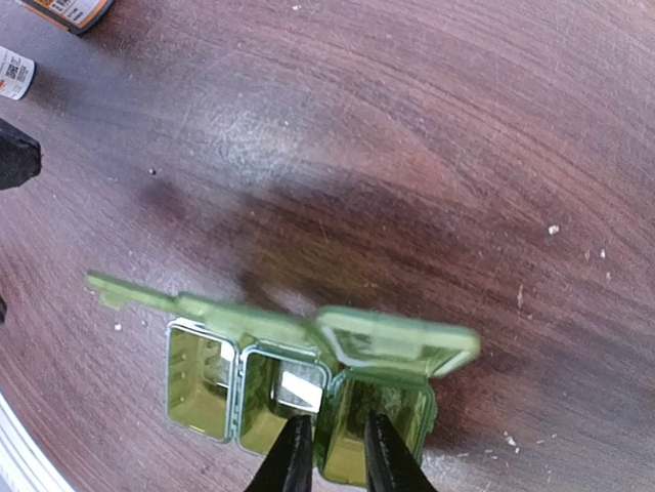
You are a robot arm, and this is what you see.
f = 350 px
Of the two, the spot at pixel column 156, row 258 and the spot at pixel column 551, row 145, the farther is the spot at pixel column 156, row 258.
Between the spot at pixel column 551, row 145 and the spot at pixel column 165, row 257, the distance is 15.1 cm.
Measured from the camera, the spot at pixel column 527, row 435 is 9.7 cm away.
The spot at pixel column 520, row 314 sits 10.0 cm from the camera.
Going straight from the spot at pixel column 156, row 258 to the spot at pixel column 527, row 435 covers 15.9 cm.
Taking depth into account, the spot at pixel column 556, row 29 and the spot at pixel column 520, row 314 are 10.9 cm apart.
